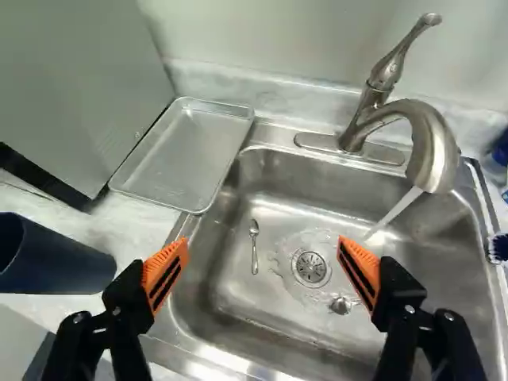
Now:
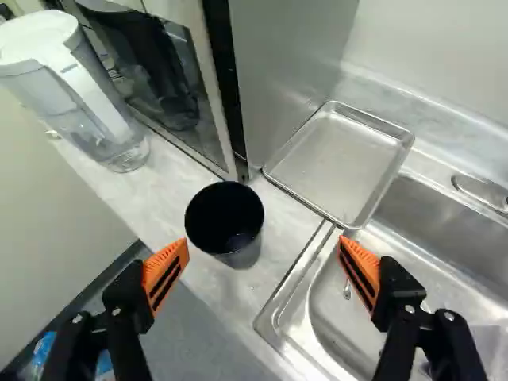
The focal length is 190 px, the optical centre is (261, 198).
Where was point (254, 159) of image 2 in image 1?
[78, 179]
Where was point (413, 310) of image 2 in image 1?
on the gripper
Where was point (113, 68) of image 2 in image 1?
out of view
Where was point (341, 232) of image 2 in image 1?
[199, 218]
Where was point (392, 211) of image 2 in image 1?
[268, 181]
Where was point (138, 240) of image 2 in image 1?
hidden
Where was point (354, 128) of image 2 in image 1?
[207, 118]
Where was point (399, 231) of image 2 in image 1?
[283, 196]
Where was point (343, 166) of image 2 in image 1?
[197, 156]
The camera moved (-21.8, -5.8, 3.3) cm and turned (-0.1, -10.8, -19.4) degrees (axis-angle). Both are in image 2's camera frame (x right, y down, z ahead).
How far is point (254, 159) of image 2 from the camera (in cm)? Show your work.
Same point in image 1: (78, 179)
Lens distortion: small
Without the rotation = (78, 179) rotated by (0.1, 10.8, 19.4) degrees = (150, 135)
Shift in x = 150 - 254 = -104 px
Pixels from centre = 150 - 261 = -111 px
Depth = (focal length * move right - pixels from centre * move ahead) / shift = (190 * (-21.8) - (-111) * 3.3) / (-104) = (-4142 - (-366.3)) / (-104) = -3775.7 / (-104) = 36.3 cm
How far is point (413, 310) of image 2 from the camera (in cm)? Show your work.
Same point in image 1: it moves with the camera, so can't triangulate
Depth by eye: about 10.3 cm
